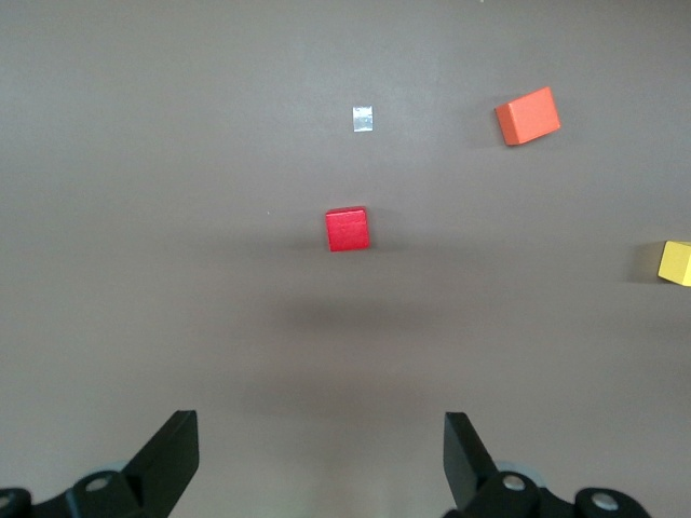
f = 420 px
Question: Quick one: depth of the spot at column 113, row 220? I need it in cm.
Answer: Somewhere near 57.1 centimeters.

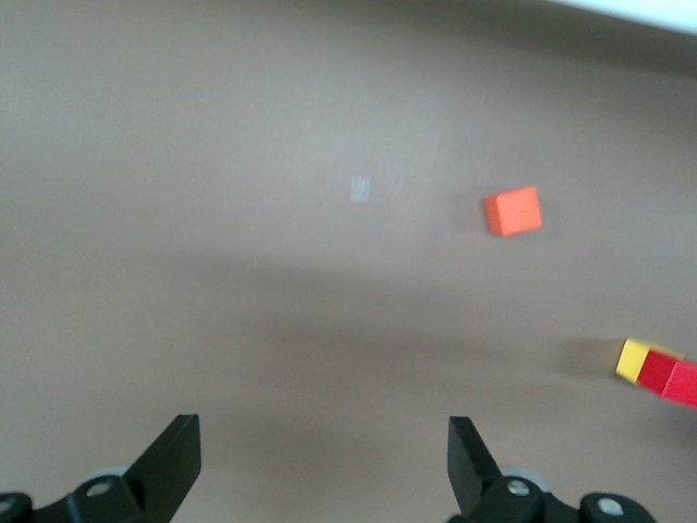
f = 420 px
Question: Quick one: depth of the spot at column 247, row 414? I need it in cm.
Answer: Somewhere near 60.4 centimeters.

